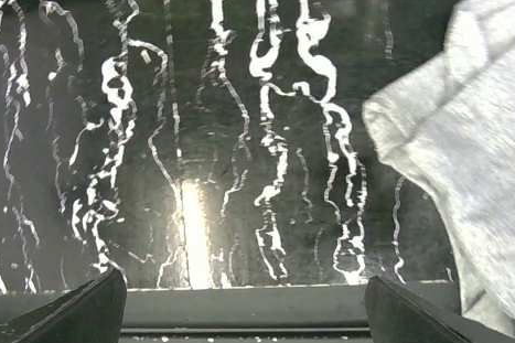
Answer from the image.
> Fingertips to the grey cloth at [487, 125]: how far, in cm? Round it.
24 cm
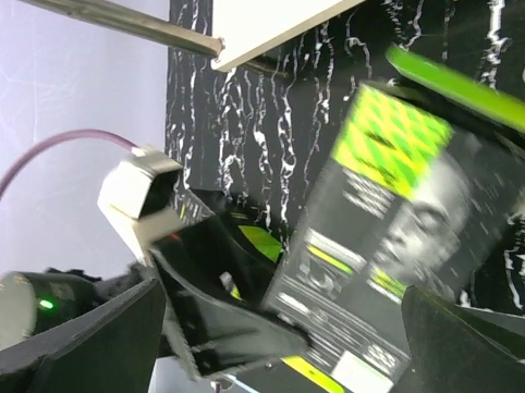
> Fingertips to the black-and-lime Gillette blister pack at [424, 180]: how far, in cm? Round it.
12 cm
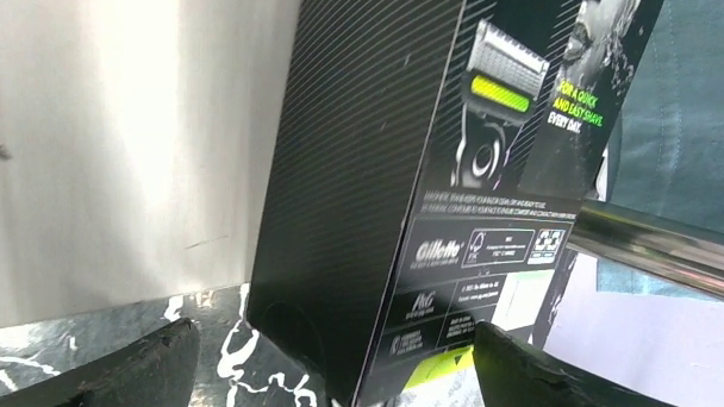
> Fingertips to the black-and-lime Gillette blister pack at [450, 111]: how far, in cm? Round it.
8 cm
